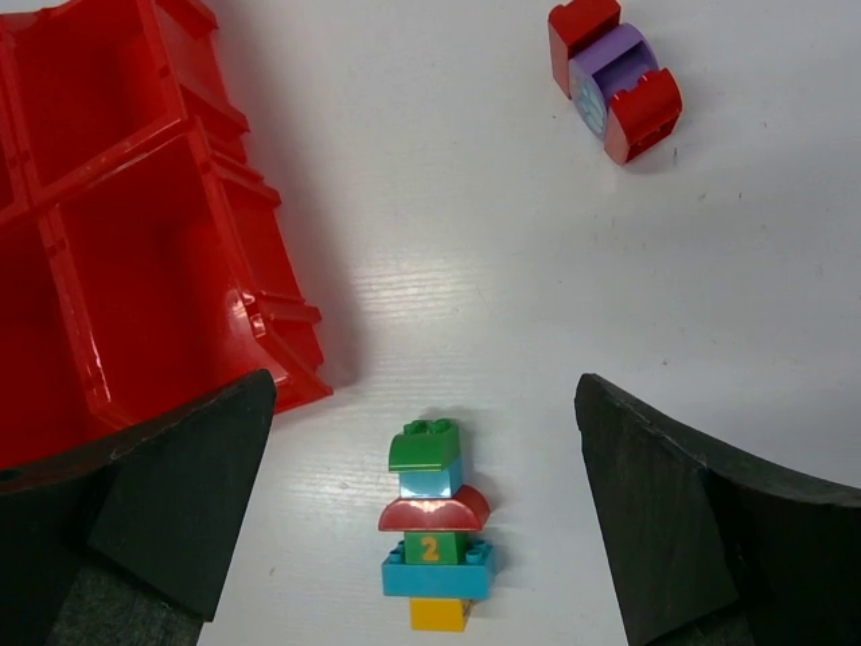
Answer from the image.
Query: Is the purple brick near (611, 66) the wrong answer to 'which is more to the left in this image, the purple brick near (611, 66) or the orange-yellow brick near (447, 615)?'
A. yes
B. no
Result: A. yes
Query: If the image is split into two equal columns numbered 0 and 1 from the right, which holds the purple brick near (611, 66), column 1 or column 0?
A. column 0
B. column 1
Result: A. column 0
